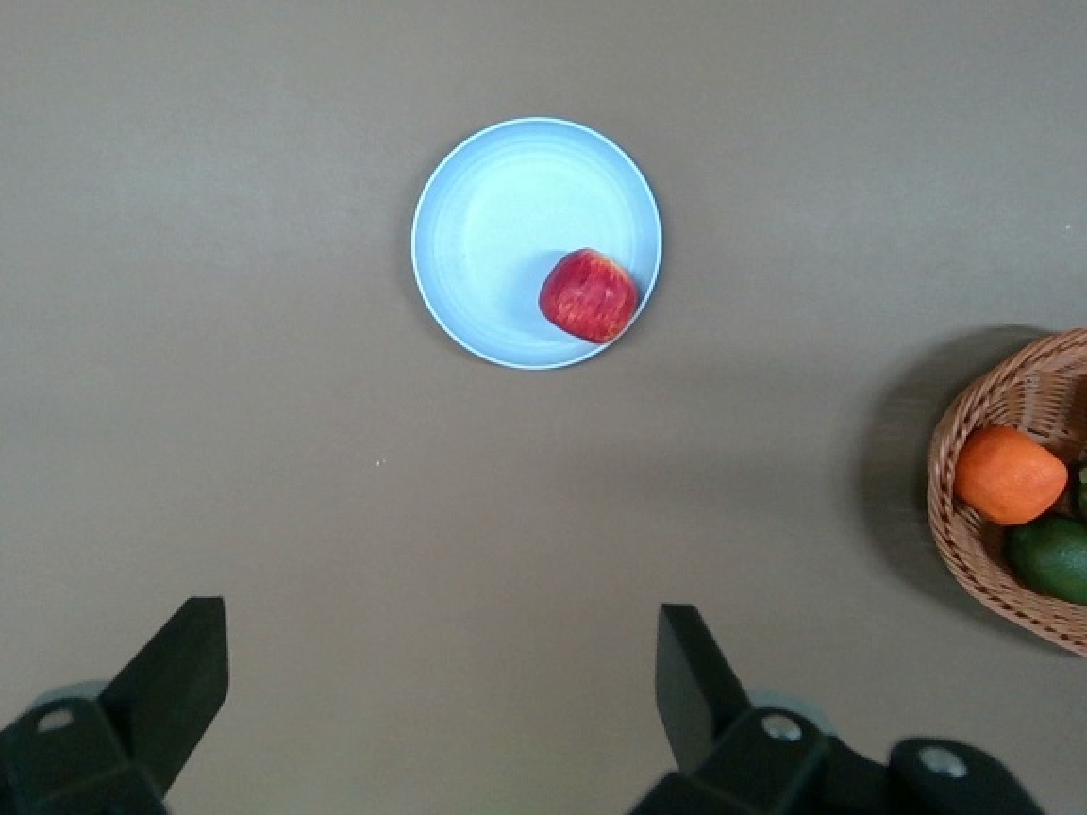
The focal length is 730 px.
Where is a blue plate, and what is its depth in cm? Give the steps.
Position in the image: (535, 191)
Edges: (536, 117), (536, 368)
Apparent size = 368 - 117 = 251 px
Real size: about 20.0 cm
Distance = focal length * real size / apparent size = 730 * 20.0 / 251 = 58.2 cm
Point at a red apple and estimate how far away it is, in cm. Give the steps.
Position in the image: (589, 295)
Edges: (551, 271), (628, 322)
Apparent size = sqrt((628 - 551)^2 + (322 - 271)^2) = 92 px
Real size: about 7.3 cm
Distance = focal length * real size / apparent size = 730 * 7.3 / 92 = 57.9 cm
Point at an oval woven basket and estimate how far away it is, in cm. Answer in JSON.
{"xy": [1035, 391], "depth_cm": 58.7}
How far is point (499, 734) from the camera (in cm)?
66.8
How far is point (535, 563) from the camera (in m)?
0.645
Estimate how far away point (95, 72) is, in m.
0.598
